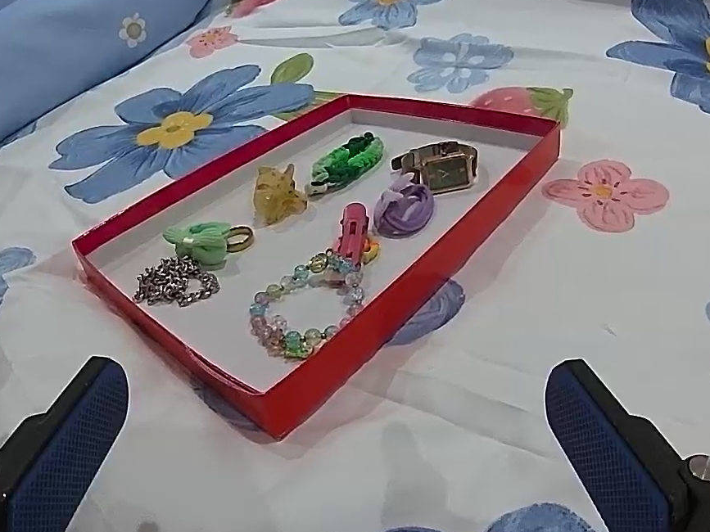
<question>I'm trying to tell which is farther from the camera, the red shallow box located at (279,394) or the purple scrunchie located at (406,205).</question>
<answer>purple scrunchie</answer>
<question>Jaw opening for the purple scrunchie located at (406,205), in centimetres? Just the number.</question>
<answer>3.2</answer>
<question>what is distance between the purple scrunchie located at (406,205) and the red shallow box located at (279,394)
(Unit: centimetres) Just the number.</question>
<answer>16.1</answer>
